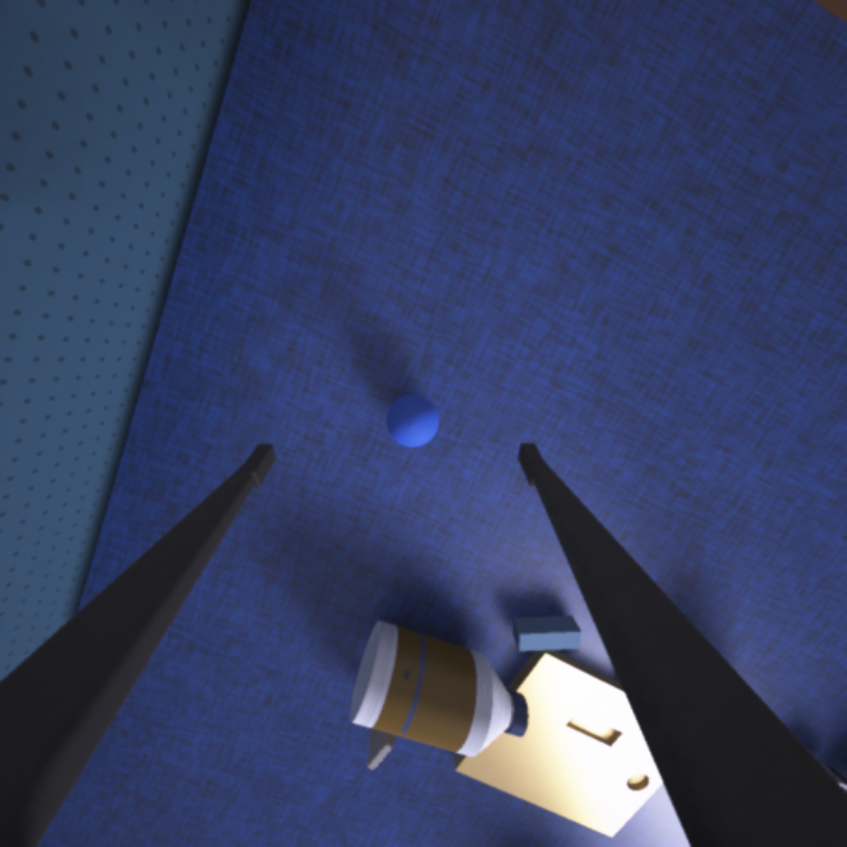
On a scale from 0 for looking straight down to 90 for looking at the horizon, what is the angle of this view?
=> Around 12 deg.
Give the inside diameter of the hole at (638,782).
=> Around 0.025 meters.
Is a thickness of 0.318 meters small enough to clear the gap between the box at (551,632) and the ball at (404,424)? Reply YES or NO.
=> NO.
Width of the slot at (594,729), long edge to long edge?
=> Around 0.021 meters.
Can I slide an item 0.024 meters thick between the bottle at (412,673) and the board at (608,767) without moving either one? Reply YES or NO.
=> NO.
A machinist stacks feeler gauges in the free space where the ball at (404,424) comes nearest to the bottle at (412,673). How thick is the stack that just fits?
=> Around 0.158 meters.
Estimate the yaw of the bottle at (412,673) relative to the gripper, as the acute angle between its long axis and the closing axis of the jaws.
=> Around 22 deg.
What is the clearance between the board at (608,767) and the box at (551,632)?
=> Around 0.012 meters.
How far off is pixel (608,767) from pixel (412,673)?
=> Around 0.268 meters.
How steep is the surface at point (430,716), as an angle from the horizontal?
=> Around 19 deg.
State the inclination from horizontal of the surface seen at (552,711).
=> Around 0 deg.
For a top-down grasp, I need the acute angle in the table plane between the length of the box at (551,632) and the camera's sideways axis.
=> Around 2 deg.
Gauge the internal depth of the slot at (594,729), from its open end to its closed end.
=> Around 0.007 meters.
